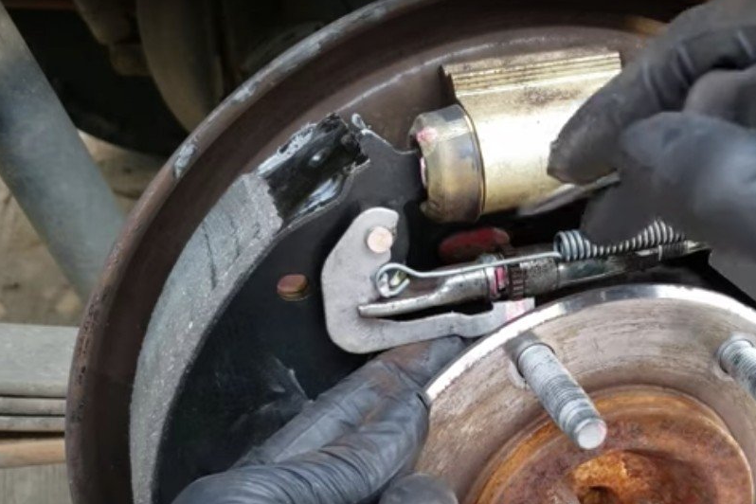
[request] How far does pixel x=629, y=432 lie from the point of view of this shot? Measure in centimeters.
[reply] 55.4 cm
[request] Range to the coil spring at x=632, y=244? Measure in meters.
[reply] 0.556 m
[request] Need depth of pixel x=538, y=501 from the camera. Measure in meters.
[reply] 0.555 m
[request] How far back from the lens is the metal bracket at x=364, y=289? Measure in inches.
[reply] 21.5 in
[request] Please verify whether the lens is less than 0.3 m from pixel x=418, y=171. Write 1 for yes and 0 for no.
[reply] 0
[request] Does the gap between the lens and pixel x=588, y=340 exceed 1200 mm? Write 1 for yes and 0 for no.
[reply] 0
